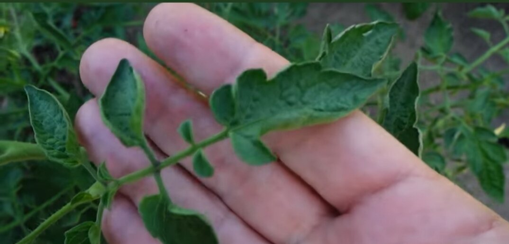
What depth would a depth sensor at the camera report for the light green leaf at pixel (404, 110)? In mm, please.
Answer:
About 295 mm
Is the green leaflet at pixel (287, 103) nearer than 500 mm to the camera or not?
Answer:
Yes
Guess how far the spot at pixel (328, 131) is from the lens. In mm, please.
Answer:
About 295 mm
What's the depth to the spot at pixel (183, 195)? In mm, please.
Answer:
About 317 mm
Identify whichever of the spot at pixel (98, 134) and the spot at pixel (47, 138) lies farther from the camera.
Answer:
The spot at pixel (98, 134)
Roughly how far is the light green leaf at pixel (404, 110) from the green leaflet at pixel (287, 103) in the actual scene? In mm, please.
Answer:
About 47 mm
